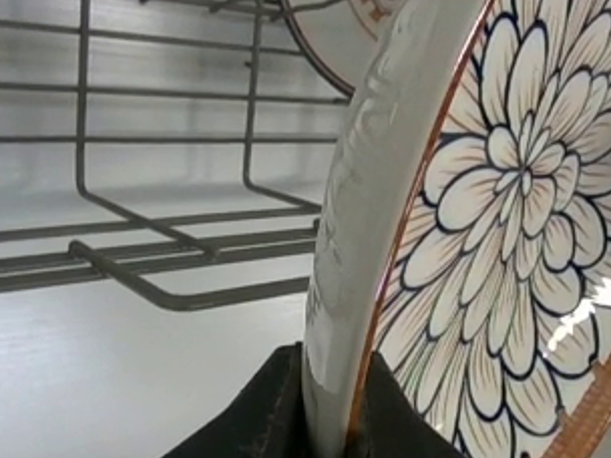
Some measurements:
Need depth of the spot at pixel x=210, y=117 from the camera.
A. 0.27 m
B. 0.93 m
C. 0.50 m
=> C. 0.50 m
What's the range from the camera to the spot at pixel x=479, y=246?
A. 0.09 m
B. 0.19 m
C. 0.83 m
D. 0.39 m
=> B. 0.19 m
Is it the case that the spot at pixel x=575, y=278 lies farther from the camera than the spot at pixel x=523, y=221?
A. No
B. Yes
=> B. Yes
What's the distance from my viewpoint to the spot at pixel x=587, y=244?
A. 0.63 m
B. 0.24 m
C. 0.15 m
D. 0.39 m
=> B. 0.24 m
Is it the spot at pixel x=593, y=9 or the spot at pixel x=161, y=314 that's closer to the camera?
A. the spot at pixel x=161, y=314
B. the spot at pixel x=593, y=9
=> B. the spot at pixel x=593, y=9
